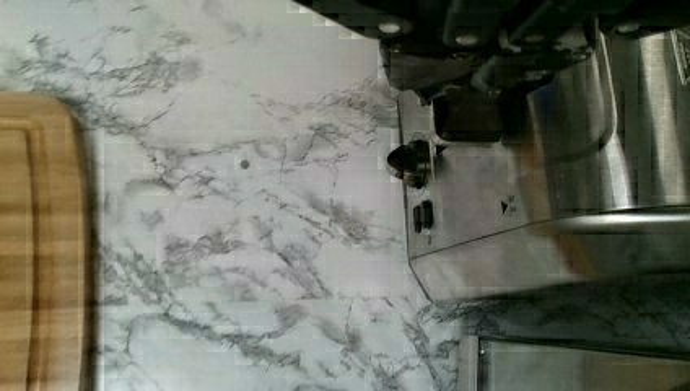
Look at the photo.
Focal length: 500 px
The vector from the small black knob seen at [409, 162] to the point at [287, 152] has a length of 92 mm.
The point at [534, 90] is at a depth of 192 mm.
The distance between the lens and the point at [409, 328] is 324 mm.
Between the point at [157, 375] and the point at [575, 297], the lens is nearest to the point at [157, 375].
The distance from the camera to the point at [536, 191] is 189 mm.
